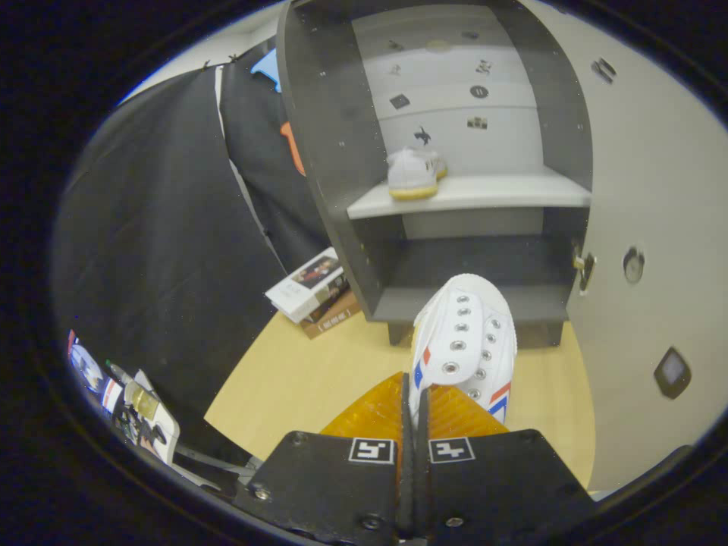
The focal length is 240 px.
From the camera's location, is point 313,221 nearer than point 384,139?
No

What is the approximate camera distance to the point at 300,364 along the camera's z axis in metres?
0.576

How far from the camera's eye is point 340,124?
1.072 ft

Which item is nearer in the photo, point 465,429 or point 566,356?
point 465,429

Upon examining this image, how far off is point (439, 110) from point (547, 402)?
0.715 meters

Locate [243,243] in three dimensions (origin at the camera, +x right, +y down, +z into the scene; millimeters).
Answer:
(-483, -133, 872)

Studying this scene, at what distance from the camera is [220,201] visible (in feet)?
2.517

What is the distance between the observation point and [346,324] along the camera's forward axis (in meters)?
0.667

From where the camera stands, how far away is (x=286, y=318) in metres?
0.757

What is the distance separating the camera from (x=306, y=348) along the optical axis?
2.039 ft

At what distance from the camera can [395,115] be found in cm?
42.8

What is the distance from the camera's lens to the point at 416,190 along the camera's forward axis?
290mm

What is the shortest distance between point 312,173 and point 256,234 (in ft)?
2.361

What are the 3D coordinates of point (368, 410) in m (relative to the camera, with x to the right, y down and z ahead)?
(-0.001, 0.074, 0.098)

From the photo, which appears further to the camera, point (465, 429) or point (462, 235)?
point (462, 235)

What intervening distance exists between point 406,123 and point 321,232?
1.703 ft

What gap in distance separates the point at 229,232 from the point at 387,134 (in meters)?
0.690

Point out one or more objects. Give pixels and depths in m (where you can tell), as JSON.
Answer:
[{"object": "open shoe cabinet", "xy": [340, 136], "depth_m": 0.333}, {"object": "white shoe", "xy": [465, 341]}]
